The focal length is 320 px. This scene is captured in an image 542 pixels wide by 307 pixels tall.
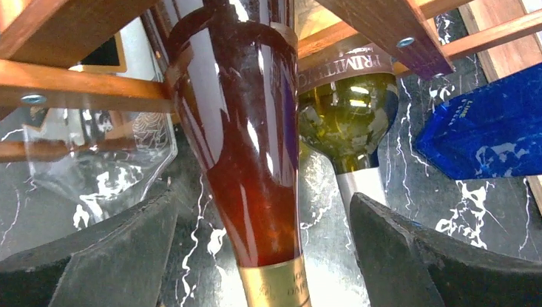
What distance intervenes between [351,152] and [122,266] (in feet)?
0.489

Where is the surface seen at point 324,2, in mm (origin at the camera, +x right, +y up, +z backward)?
(17, 47, -100)

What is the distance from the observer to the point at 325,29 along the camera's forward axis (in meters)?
0.153

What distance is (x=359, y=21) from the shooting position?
115 millimetres

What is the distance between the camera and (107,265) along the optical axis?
85mm

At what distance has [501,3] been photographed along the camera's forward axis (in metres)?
0.342

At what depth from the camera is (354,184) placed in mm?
202

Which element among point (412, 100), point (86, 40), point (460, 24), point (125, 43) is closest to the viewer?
point (86, 40)

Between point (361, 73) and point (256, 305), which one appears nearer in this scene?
point (256, 305)

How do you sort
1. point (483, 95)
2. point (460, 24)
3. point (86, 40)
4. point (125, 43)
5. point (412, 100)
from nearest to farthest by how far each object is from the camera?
point (86, 40)
point (125, 43)
point (483, 95)
point (412, 100)
point (460, 24)

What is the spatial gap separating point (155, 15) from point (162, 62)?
1.8cm

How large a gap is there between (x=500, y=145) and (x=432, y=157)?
0.074 m

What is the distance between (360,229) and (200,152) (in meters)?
0.074

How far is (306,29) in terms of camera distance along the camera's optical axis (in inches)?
7.18

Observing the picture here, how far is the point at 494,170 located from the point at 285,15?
0.229 m

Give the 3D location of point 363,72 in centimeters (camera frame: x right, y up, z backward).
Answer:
(5.3, 4.7, -18.5)

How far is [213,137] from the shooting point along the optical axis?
0.128 meters

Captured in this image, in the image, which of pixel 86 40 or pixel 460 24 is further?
pixel 460 24

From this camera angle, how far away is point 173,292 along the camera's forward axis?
0.836ft

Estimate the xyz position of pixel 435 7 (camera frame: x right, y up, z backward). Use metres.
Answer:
(0.069, 0.061, -0.135)

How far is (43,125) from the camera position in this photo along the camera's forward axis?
163 millimetres

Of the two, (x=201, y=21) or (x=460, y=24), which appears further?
(x=460, y=24)

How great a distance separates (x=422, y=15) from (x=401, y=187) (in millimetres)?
203
